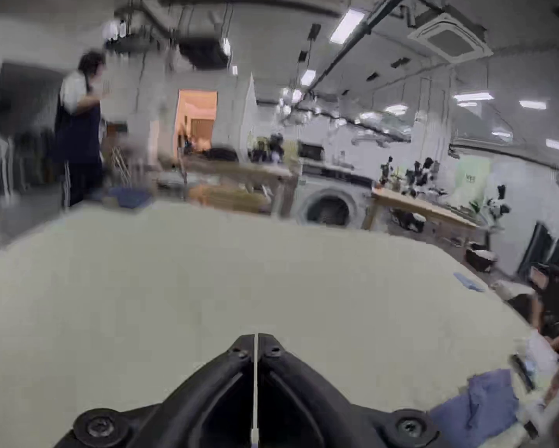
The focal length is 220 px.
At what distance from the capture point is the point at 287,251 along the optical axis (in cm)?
71.0

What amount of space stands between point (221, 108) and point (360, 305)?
6390mm

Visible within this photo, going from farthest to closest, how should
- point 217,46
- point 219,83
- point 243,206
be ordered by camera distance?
point 219,83 > point 217,46 > point 243,206

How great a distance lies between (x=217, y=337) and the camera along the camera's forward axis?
1.060 feet

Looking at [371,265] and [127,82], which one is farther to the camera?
[127,82]

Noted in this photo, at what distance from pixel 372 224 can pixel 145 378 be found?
6.173 feet

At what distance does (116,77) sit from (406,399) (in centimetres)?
652.8

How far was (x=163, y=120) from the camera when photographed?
5.37 metres

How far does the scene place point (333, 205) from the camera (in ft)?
5.45

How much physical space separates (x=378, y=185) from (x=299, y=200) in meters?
1.05

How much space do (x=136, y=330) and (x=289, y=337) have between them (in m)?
0.27

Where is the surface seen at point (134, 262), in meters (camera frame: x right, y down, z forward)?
(-0.343, 0.090, 0.444)

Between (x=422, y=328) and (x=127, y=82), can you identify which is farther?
(x=127, y=82)

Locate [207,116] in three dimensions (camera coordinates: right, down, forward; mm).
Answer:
(-1974, -3128, 5684)

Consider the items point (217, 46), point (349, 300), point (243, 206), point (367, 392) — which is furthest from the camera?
point (217, 46)

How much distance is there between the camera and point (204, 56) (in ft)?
13.98

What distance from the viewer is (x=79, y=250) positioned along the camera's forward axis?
41.3 centimetres

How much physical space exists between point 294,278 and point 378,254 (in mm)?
500

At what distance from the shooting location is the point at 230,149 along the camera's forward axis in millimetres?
1617

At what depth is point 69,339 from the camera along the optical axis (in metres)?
0.20

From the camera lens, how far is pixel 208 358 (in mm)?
278

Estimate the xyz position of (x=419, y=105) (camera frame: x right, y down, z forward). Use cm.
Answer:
(459.7, -383.0, 569.3)

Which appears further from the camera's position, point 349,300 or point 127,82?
point 127,82
